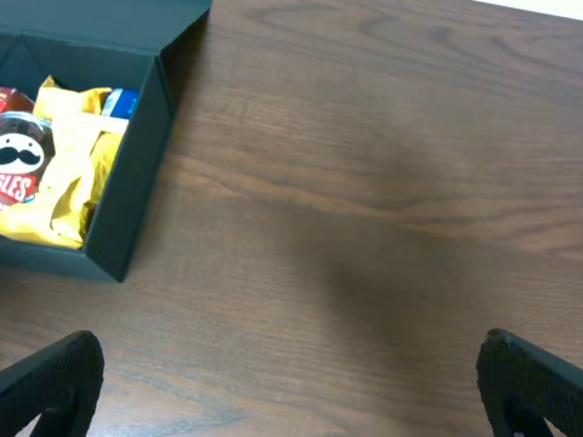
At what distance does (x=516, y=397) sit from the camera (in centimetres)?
7.9

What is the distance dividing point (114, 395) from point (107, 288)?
0.084 meters

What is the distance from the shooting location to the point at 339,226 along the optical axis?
14.57 inches

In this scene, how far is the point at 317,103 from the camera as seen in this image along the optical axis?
42.8 centimetres

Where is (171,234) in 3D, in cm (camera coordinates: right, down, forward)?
(-10.7, 1.5, 35.1)

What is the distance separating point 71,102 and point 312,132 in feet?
0.748

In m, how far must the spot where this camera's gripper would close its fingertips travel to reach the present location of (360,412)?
0.247

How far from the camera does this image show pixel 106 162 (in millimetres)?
303

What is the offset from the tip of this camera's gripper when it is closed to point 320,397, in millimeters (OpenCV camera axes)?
(24, 105, 212)

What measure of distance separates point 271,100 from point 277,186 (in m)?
0.106

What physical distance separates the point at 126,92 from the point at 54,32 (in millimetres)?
75

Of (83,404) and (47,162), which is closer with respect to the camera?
(83,404)

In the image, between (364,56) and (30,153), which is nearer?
(30,153)

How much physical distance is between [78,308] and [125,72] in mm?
209

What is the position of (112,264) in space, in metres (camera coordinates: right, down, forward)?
(-0.139, 0.035, 0.303)

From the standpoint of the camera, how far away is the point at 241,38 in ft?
1.504

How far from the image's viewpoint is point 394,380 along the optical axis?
1.043ft

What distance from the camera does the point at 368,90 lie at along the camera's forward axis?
44.4 cm

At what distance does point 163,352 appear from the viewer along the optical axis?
0.309m

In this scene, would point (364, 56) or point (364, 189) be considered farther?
point (364, 56)

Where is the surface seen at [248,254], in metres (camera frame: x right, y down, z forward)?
(-0.038, 0.032, 0.350)

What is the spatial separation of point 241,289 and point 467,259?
21.0 centimetres

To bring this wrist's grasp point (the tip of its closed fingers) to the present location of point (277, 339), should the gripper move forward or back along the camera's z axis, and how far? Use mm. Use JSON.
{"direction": "forward", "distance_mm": 228}

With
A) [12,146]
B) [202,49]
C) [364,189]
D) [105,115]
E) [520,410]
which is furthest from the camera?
[202,49]

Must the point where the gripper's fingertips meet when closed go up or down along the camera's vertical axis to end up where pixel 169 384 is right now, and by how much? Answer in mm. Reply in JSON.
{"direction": "down", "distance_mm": 93}

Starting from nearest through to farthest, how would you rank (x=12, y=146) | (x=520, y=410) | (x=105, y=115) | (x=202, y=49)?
(x=520, y=410) < (x=12, y=146) < (x=105, y=115) < (x=202, y=49)

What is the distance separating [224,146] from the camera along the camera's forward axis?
0.395m
